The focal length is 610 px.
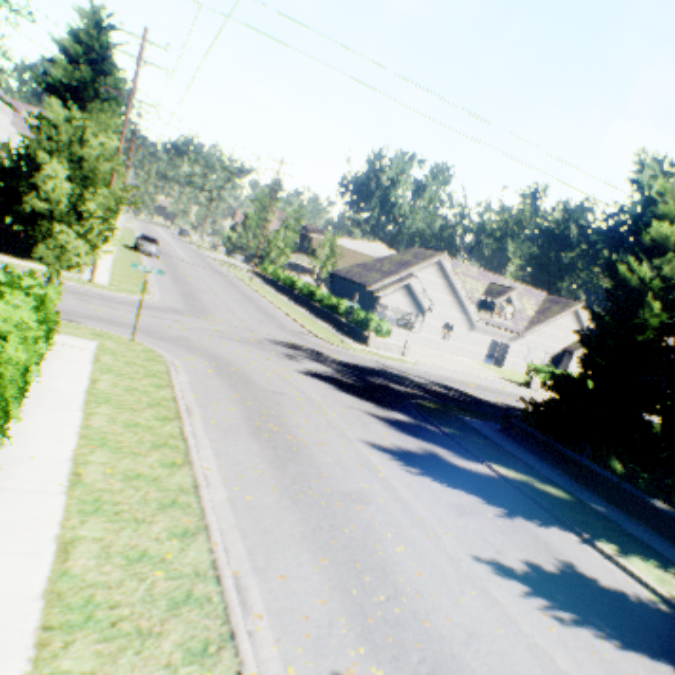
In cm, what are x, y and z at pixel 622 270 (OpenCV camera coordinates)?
(951, -222, 1917)

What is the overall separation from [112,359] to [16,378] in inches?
254

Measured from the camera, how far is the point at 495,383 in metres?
38.8

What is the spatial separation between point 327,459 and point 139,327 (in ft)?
40.6

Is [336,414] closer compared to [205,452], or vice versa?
[205,452]

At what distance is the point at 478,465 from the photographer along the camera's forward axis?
58.2 ft

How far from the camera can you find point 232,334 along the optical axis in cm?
2863

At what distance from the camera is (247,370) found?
71.9 feet

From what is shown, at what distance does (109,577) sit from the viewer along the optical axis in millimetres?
7684

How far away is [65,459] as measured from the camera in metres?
10.8

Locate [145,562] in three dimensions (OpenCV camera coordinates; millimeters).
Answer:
(-2443, 2969, 8190)

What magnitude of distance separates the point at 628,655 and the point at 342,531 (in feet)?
17.1

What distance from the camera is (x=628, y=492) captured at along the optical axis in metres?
16.6

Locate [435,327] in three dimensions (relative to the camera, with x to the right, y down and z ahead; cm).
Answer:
(837, -71, 5029)

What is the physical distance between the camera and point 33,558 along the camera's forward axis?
7769mm

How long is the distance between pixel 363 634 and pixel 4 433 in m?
6.32

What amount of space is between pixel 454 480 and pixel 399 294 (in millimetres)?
32834

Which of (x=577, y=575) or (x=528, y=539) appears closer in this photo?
(x=577, y=575)

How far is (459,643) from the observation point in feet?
26.2

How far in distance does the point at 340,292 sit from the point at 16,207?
119 feet

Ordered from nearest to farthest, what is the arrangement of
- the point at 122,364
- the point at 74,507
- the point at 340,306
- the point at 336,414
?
the point at 74,507 → the point at 122,364 → the point at 336,414 → the point at 340,306

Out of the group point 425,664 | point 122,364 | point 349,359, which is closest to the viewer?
point 425,664

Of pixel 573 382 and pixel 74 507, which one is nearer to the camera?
pixel 74 507
